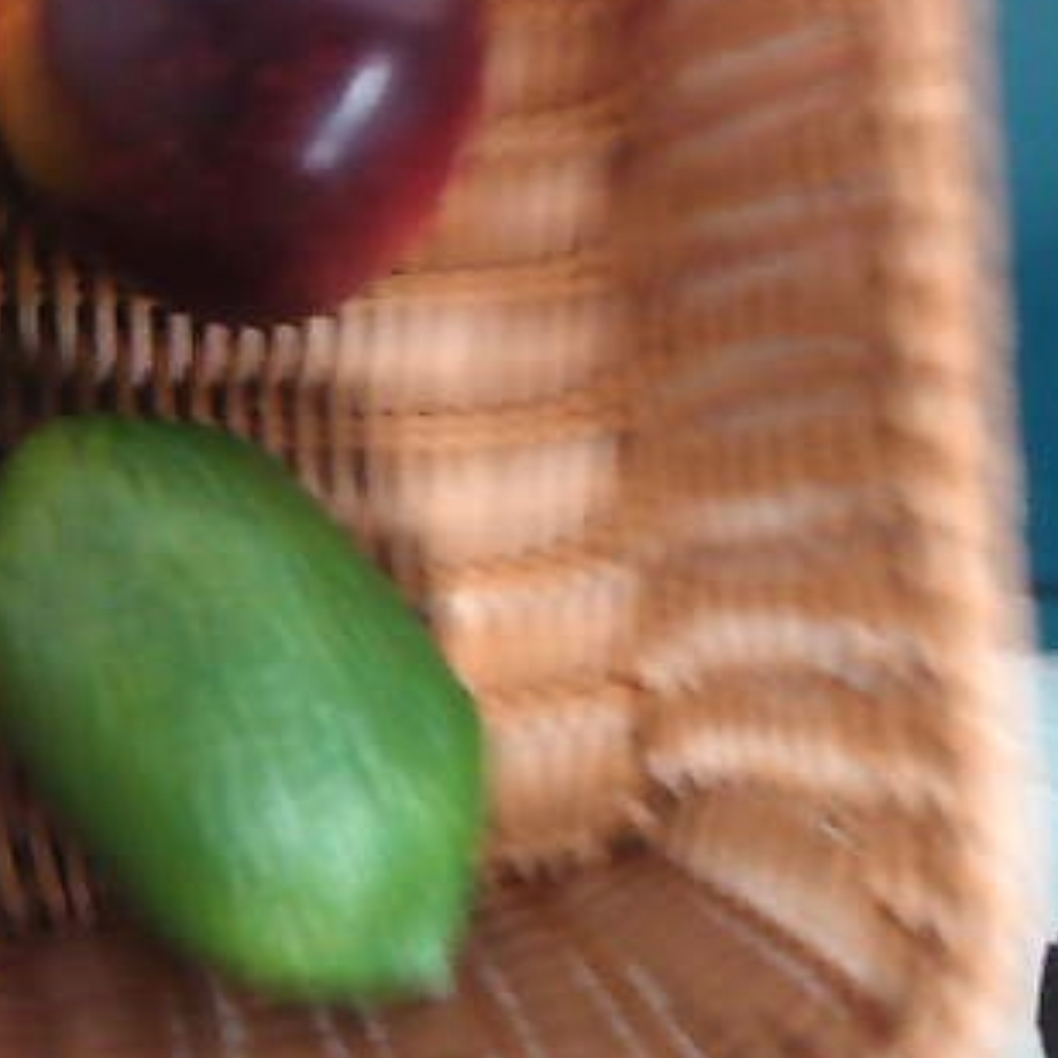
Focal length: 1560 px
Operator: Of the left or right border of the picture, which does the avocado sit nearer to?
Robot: Left
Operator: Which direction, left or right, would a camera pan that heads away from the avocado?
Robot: Right
